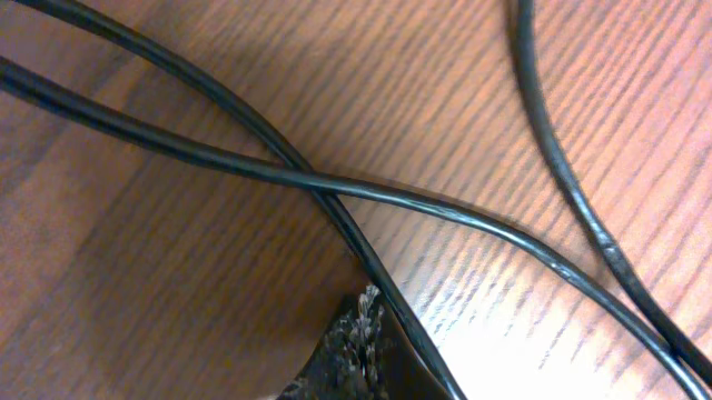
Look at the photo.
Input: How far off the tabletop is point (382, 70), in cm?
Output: 0.0 centimetres
